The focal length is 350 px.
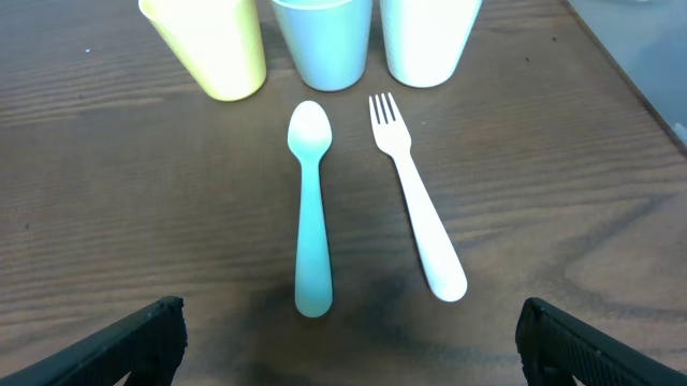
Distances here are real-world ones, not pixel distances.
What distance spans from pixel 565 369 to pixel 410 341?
0.127 metres

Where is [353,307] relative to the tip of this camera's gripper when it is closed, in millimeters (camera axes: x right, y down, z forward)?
(5, 33, 110)

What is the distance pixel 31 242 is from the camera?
0.800 ft

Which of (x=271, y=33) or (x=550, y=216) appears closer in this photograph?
(x=550, y=216)

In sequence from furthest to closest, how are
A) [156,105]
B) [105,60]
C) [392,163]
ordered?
1. [105,60]
2. [156,105]
3. [392,163]

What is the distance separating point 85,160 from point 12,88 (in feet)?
0.457

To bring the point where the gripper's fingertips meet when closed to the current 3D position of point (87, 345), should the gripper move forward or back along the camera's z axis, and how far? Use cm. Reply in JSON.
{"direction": "back", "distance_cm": 3.0}

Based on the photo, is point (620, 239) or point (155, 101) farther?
point (155, 101)

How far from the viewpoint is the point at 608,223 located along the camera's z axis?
0.219 meters

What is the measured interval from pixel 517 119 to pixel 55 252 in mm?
348

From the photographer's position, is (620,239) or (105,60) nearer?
(620,239)

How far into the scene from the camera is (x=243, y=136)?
27.8 cm

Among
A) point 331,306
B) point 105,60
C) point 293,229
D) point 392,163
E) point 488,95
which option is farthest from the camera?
point 105,60

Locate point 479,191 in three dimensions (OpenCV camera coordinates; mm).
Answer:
(91, -2, 237)

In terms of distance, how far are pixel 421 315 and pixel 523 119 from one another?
0.557ft

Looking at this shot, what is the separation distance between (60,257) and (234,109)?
6.43 inches

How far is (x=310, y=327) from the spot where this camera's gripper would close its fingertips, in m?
0.117

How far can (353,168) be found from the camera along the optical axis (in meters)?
0.254

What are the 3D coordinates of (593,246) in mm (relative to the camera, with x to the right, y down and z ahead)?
(152, 32, 212)

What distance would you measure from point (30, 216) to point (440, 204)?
29.8 cm

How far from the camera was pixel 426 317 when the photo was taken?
0.655 ft

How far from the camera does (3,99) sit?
321mm

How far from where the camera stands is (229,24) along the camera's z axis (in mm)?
233

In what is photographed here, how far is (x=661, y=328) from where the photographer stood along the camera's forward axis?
18.7 cm

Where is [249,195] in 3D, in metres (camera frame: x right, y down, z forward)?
(-0.069, 0.001, 0.249)

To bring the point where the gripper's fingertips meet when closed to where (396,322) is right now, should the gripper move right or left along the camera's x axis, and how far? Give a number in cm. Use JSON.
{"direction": "right", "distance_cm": 3.0}

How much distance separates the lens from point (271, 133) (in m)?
0.277
